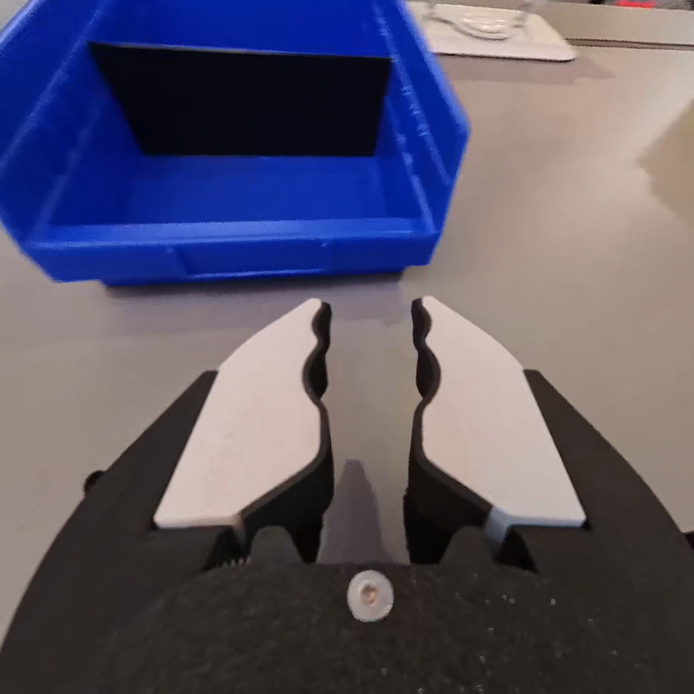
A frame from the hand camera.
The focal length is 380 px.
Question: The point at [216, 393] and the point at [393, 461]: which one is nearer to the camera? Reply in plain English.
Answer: The point at [216, 393], by the look of it.

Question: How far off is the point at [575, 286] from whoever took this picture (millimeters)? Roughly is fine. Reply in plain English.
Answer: 255 millimetres.

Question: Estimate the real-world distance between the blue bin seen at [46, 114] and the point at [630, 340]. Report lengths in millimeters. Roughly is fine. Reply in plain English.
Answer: Around 359 millimetres, point to point.

